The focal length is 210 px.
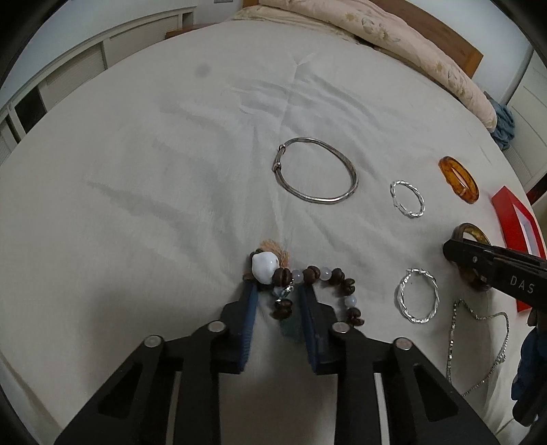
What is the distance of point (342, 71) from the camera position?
1.045 ft

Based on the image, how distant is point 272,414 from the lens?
8.0 centimetres

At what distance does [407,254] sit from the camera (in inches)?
5.41

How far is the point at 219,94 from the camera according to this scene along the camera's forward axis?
202 millimetres

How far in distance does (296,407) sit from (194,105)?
0.897 feet

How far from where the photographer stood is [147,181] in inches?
5.23

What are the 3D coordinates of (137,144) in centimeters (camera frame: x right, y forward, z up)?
(-13.0, 15.1, 8.2)

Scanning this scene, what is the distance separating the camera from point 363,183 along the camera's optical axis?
6.39 inches

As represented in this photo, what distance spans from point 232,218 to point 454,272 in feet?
0.63

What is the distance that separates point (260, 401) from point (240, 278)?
7.0cm

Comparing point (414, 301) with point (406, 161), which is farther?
point (406, 161)

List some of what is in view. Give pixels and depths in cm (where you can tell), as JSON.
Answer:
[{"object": "white shell charm", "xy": [263, 266], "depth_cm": 11.0}, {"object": "brown-bead bracelet", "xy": [337, 277]}, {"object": "folded floral quilt", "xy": [410, 45]}]

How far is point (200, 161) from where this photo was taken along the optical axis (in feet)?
0.49

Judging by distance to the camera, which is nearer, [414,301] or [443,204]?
[414,301]

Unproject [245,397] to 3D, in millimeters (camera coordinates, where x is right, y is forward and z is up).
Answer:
(-17, 83, -84)

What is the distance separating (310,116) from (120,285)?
8.91 inches

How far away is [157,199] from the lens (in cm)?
12.7

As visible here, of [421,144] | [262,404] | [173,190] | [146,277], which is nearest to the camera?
[262,404]
